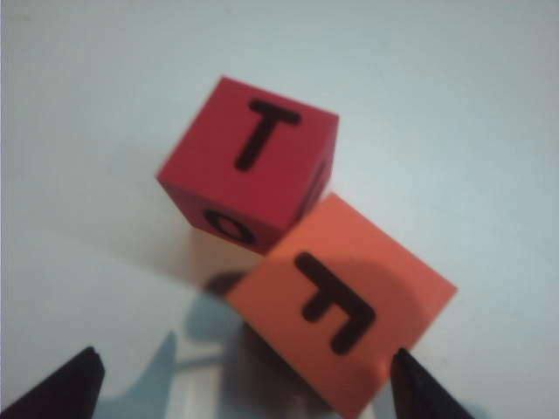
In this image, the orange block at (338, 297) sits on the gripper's right.
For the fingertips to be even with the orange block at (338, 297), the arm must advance 2.8 centimeters.
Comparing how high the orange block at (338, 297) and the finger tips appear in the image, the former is higher.
